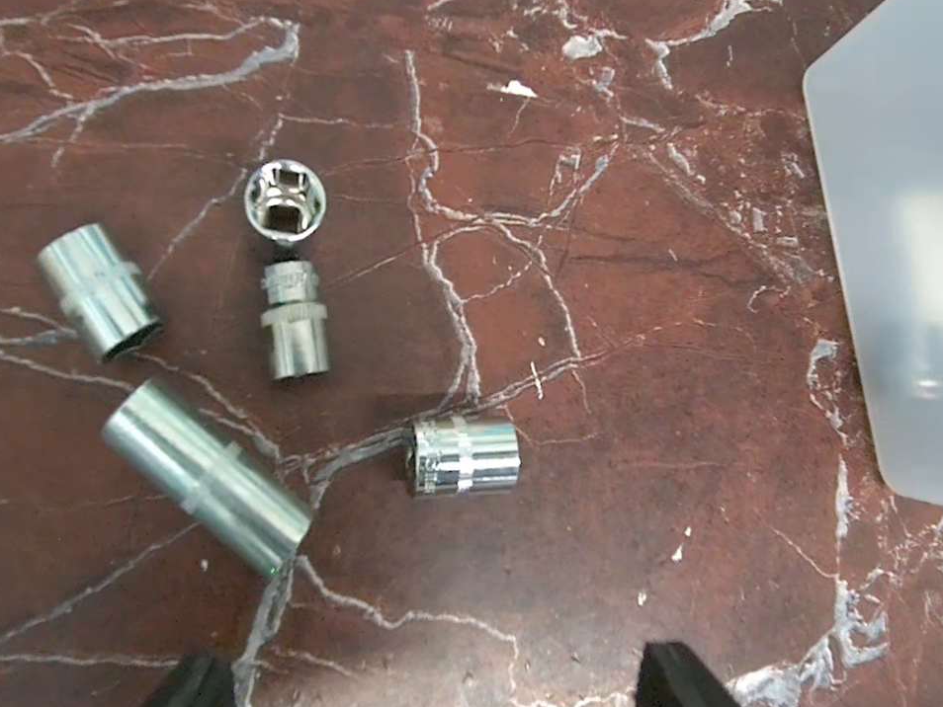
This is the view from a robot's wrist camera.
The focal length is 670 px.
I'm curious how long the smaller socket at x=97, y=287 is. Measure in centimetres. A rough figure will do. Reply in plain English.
close to 3cm

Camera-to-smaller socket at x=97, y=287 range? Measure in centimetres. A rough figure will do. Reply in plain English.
I'd say 14cm.

